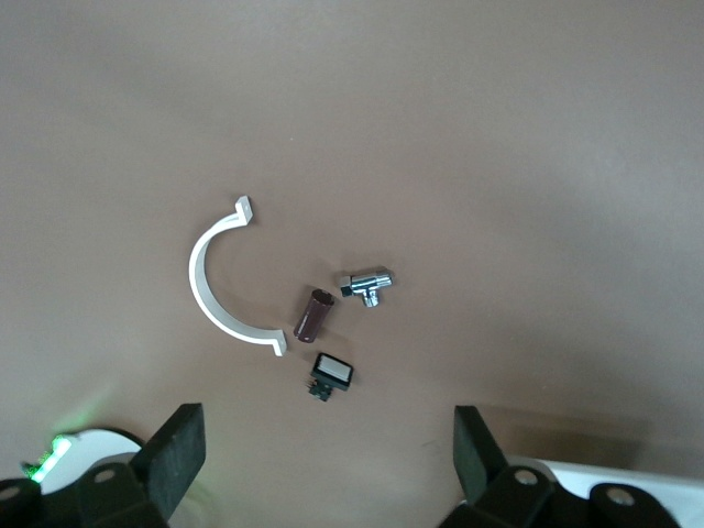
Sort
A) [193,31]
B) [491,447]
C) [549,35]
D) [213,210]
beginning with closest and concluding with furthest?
[491,447] < [549,35] < [193,31] < [213,210]

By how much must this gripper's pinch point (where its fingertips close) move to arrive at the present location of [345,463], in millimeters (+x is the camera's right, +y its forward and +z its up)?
(-4, 461, -225)

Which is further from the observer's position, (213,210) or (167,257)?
(167,257)

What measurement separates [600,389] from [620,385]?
0.02 meters

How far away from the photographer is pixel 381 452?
1.997 ft

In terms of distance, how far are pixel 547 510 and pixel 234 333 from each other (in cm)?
47.4

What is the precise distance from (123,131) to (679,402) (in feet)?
2.39

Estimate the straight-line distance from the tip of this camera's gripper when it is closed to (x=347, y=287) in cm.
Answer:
32.4

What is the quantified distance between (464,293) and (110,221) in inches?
16.96

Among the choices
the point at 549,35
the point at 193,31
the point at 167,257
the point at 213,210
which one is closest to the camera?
the point at 549,35

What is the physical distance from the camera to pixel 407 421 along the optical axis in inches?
22.88

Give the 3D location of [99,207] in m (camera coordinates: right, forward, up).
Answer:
(-0.305, 0.504, 0.073)

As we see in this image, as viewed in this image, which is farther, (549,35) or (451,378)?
(451,378)

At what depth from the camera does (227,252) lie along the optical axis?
0.51 metres

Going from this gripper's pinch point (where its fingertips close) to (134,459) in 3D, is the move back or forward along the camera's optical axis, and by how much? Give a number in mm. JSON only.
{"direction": "back", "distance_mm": 46}

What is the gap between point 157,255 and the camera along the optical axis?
1.711 ft

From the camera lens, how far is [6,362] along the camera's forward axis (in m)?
0.62

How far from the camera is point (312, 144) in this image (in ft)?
1.47

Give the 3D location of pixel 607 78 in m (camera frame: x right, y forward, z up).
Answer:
(0.234, 0.392, 0.177)

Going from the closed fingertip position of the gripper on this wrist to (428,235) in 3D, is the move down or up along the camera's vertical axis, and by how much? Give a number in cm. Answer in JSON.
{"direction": "up", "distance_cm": 9.9}

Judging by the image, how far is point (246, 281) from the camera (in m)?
0.52

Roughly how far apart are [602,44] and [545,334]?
308 mm

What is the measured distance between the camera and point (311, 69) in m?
0.42

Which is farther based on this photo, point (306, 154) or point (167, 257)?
point (167, 257)

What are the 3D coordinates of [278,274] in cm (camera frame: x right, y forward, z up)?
(-9.2, 51.3, -0.7)

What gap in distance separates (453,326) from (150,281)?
38.3 cm

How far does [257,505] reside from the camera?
684 millimetres
